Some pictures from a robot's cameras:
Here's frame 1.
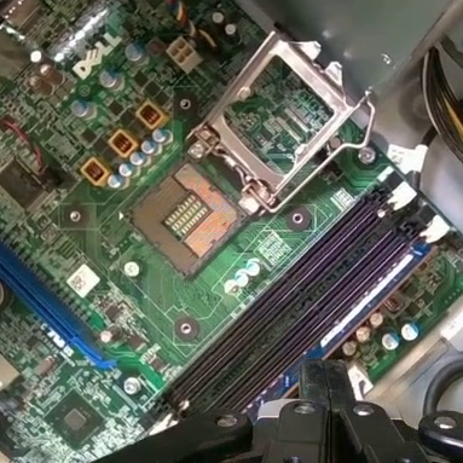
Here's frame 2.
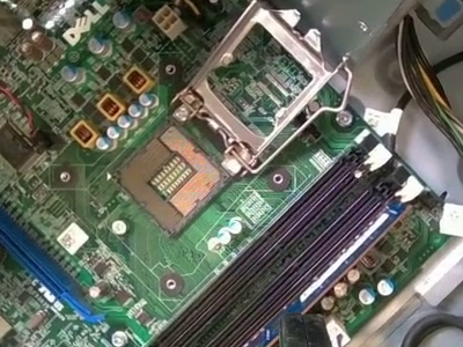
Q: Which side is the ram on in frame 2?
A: right
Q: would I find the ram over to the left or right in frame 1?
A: right
